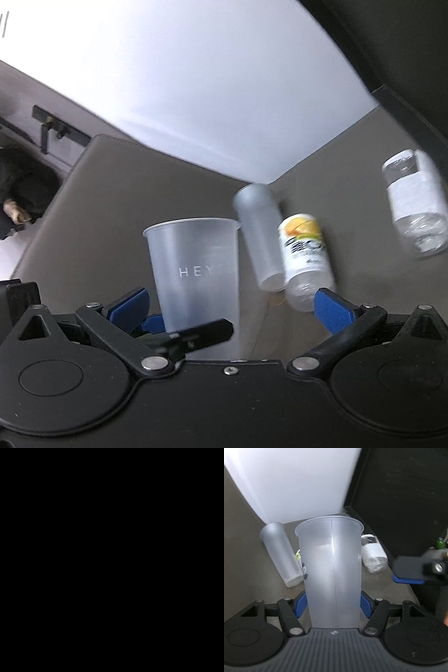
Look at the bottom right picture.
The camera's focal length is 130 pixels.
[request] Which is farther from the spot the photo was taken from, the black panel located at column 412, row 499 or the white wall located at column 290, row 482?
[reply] the white wall
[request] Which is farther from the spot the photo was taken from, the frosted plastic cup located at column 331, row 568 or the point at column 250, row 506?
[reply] the point at column 250, row 506
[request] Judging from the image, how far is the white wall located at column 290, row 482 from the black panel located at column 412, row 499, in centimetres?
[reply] 38.0 centimetres
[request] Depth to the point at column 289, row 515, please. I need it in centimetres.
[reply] 49.5 centimetres
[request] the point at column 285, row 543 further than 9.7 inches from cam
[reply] yes
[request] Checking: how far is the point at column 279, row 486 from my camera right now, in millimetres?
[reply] 361 millimetres
